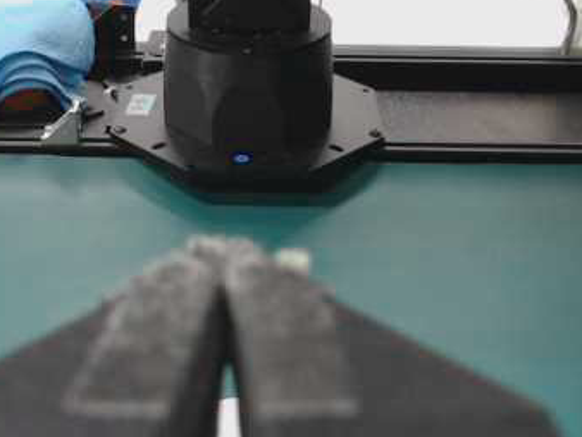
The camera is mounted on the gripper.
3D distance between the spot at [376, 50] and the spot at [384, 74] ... 1 in.
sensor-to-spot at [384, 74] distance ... 37 in.
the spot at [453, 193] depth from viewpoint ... 31 in.
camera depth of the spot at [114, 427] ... 3 in.
